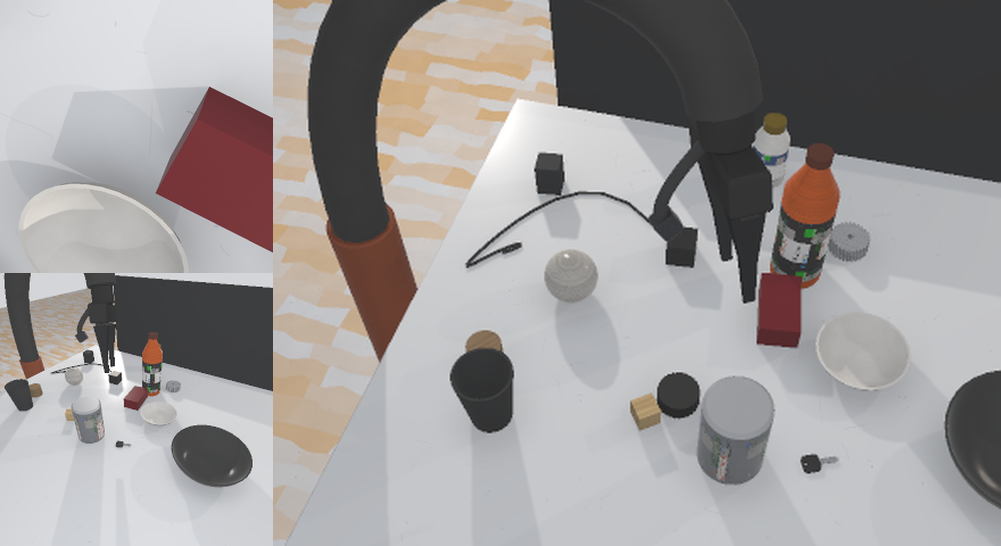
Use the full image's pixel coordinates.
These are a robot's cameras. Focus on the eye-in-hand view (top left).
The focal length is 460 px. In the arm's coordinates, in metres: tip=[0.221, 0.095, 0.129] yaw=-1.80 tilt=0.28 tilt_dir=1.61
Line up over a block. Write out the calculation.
Block: at (258, 176)
Going straight down, the gripper lands at: (219, 16)
Gap right in the picture ≈ 0.031 m
Gap up in the picture ≈ -0.059 m
Picture right, in the arm's axes = (cos(yaw), sin(yaw)) = (cos(-1.80), sin(-1.80)) = (-0.227, -0.974)
Picture up, in the arm's axes = (-sin(yaw), cos(yaw)) = (0.974, -0.227)
Move = gap right × picture right + gap up × picture up = 0.031 × (-0.227, -0.974) + (-0.059) × (0.974, -0.227) = (-0.065, -0.017) m
Goal = tip + move = (0.221, 0.095) + (-0.065, -0.017) = (0.156, 0.078) m
Distance to move = √((-0.065)² + (-0.017)²) = 0.067 m
Lined up to begin with (within 0.02 m)? 0.067 ≥ 0.02, so no
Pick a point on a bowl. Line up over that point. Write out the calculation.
Bowl: at (98, 232)
Going straight down, the gripper lands at: (219, 16)
Gap right in the picture ≈ -0.058 m
Gap up in the picture ≈ -0.151 m
Picture right, in the arm's axes = (cos(yaw), sin(yaw)) = (cos(-1.80), sin(-1.80)) = (-0.227, -0.974)
Picture up, in the arm's axes = (-sin(yaw), cos(yaw)) = (0.974, -0.227)
Move = gap right × picture right + gap up × picture up = -0.058 × (-0.227, -0.974) + (-0.151) × (0.974, -0.227) = (-0.134, 0.091) m
Goal = tip + move = (0.221, 0.095) + (-0.134, 0.091) = (0.087, 0.186) m
Distance to move = √((-0.134)² + 0.091²) = 0.162 m
Lined up to begin with (within 0.02 m)? 0.162 ≥ 0.02, so no
